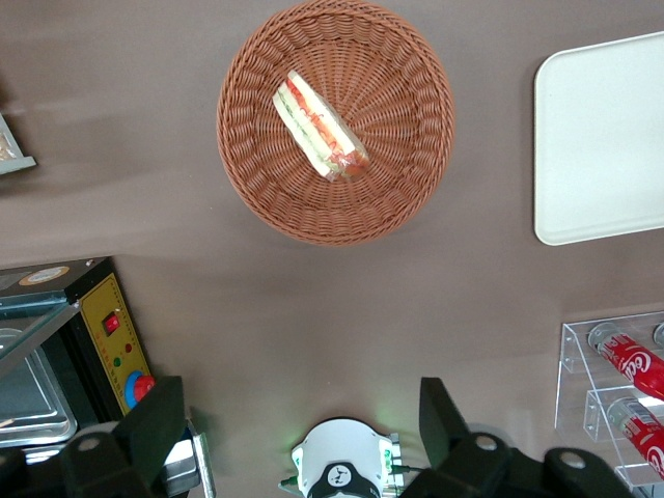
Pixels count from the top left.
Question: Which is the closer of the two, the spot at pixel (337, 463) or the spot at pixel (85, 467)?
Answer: The spot at pixel (85, 467).

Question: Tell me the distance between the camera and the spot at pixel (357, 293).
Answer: Approx. 0.638 m.

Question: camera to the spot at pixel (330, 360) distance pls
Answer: Approx. 0.685 m.

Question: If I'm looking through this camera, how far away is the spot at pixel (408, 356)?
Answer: Approx. 0.682 m.

